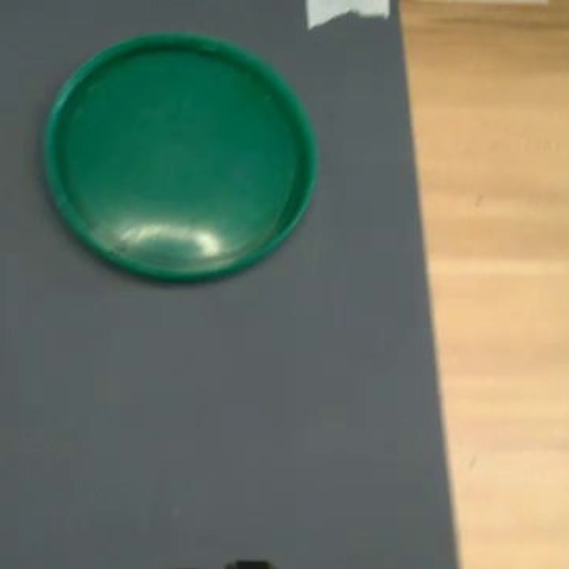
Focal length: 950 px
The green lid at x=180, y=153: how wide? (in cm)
8.9 cm or so.
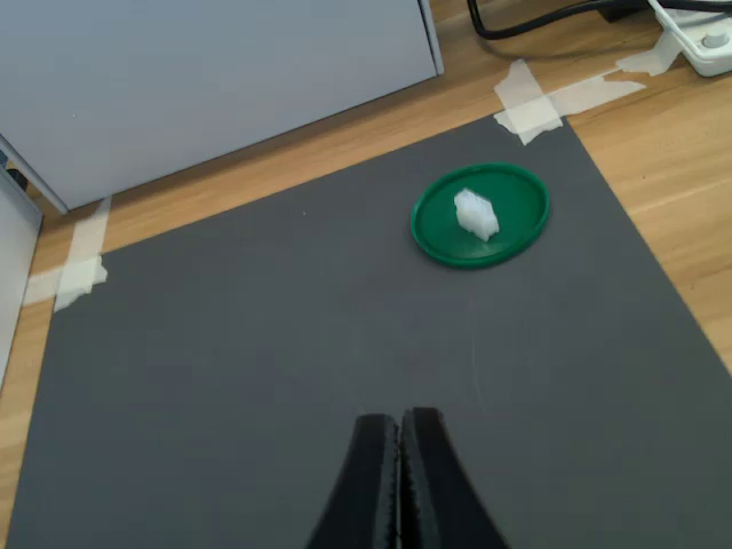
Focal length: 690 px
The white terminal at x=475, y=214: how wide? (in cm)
2.3 cm or so.
